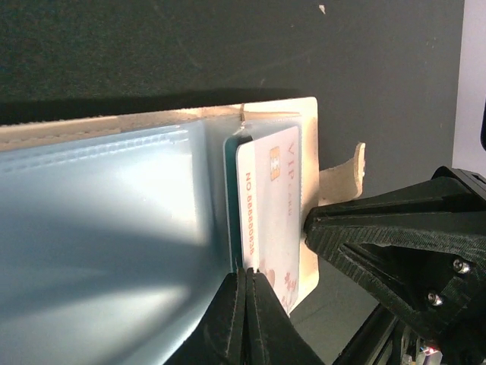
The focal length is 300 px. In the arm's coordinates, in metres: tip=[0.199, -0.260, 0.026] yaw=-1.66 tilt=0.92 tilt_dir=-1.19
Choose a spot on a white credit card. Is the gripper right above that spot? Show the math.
White credit card: at (269, 160)
Spot straight below the gripper: (208, 274)
Offset right in the image ≈ 0.017 m
Offset up in the image ≈ 0.041 m
Image right, in the arm's axes = (cos(yaw), sin(yaw)) = (cos(-1.66), sin(-1.66)) = (-0.089, -0.996)
Image up, in the arm's axes = (-sin(yaw), cos(yaw)) = (0.996, -0.089)
Move = offset right · image right + offset up · image up = 0.017 · (-0.089, -0.996) + 0.041 · (0.996, -0.089) = (0.039, -0.021) m
Goal = tip + move = (0.199, -0.260) + (0.039, -0.021) = (0.238, -0.281) m
Length of the move = √(0.039² + (-0.021)²) = 0.044 m
Lined up (within 0.02 m)? 0.044 ≥ 0.02, so no
